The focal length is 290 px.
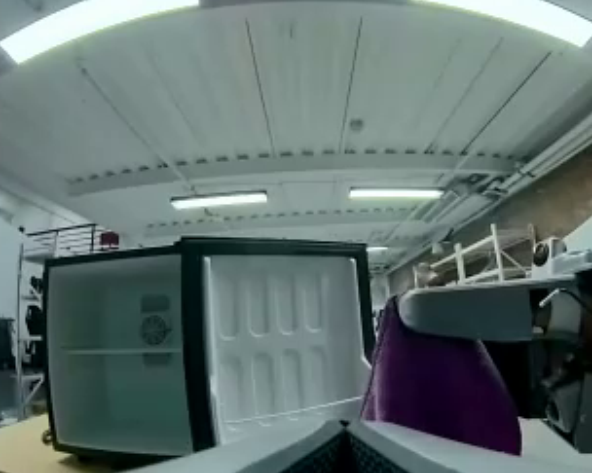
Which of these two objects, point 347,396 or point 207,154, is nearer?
point 347,396

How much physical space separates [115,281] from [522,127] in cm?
367.6

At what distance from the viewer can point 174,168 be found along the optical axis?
3286mm

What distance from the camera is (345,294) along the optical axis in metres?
0.64

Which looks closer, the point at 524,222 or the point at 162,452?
the point at 162,452

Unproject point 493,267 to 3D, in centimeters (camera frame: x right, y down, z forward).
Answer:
(279.0, 38.0, 357.7)

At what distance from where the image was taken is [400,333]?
15.0 cm

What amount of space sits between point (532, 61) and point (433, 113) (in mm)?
1008

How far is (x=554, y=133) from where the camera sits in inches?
101.00

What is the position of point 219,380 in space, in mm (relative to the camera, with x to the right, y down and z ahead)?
(-152, 267, 512)

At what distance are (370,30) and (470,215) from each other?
11.319 ft

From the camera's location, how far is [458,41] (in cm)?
175.8

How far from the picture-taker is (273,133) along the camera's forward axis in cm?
294.7

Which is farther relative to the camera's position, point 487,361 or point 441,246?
point 441,246

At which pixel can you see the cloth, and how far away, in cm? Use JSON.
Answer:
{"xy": [446, 370], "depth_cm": 13.6}

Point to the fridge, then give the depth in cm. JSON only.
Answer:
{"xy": [121, 355], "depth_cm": 74.3}

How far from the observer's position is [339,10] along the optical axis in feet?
4.93

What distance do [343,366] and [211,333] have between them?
0.933 feet

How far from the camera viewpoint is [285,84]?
2316mm
